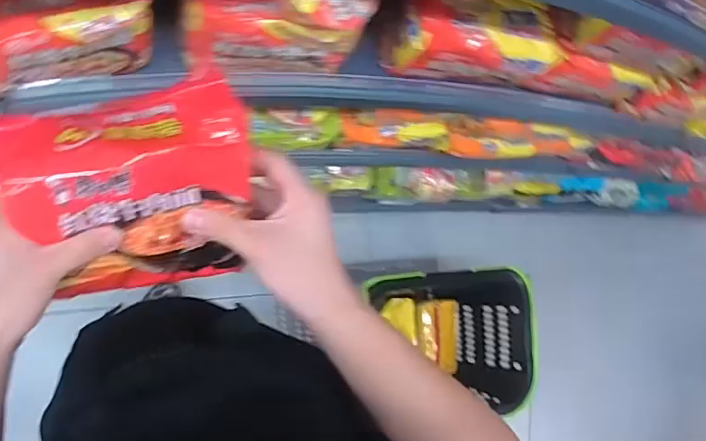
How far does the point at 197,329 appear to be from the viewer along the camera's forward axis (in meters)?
0.497

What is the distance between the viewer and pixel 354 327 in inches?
17.01

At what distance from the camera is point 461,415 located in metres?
0.432

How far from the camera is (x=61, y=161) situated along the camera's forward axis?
0.370 meters

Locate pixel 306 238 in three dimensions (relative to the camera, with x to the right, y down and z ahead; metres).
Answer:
(-0.037, 0.014, 0.435)

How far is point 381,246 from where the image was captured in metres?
1.742

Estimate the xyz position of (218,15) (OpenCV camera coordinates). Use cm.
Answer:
(-13.2, -22.5, 56.4)

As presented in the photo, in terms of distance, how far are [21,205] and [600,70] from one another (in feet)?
2.532

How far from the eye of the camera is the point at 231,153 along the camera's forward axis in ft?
1.360

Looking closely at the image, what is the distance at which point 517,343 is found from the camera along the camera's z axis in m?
1.433

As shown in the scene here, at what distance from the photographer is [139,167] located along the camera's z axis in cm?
38.7

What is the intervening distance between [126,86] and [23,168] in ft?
0.933

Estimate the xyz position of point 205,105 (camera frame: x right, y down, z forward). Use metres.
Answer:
(-0.111, -0.092, 0.420)

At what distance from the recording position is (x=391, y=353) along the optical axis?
431mm
